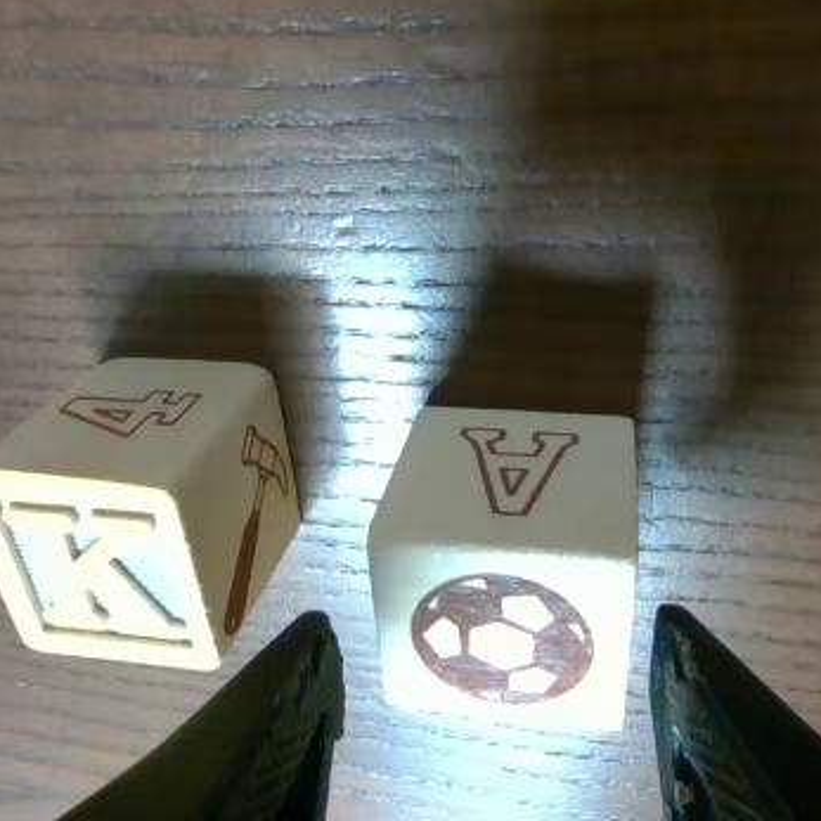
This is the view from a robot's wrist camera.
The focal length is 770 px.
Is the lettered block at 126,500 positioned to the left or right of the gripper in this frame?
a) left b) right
a) left

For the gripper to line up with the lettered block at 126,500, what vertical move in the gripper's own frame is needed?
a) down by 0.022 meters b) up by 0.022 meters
b) up by 0.022 meters

